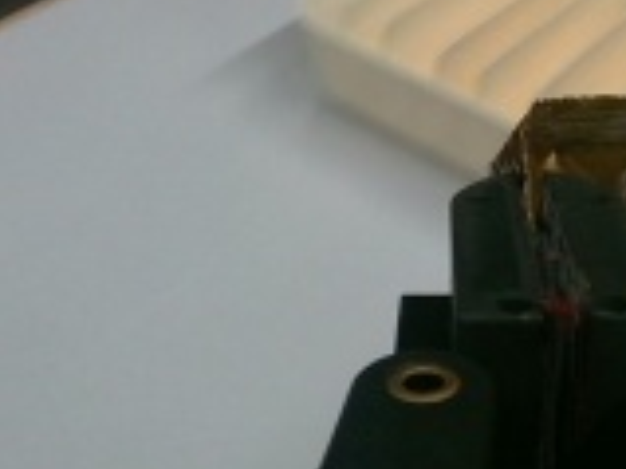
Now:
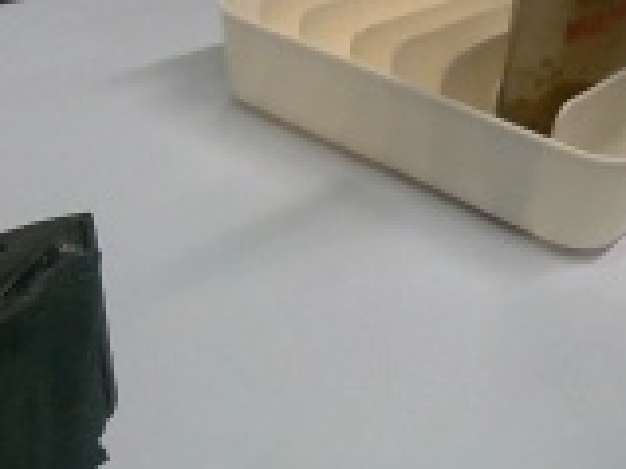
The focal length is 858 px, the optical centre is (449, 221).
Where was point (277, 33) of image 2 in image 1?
[363, 47]
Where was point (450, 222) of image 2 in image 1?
hidden
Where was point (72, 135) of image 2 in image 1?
[176, 162]
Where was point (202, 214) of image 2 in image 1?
[304, 257]
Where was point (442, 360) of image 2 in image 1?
hidden
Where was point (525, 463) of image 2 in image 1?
out of view
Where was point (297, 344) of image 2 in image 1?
hidden
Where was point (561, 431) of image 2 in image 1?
out of view
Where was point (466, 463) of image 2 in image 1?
out of view
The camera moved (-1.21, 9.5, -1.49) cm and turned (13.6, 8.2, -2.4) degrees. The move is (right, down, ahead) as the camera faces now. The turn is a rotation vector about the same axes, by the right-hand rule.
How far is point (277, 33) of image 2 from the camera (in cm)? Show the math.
In image 1: (363, 47)
Lens distortion: small
Corrected for the turn = (363, 47) rotated by (-13.6, -8.2, 2.4) degrees = (242, 246)
Parallax in y = 246 - 33 = 213 px
Pixels from centre = 246 - 221 = 25 px
Depth = (focal length * move down - pixels from centre * move ahead) / parallax = (858 * 9.5 - 25 * (-1.49)) / 213 = (8151 - (-37.25)) / 213 = 8188.25 / 213 = 38.4 cm
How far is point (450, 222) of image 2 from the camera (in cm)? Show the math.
In image 1: hidden, so can't triangulate
Estimated depth ≈ 36.5 cm
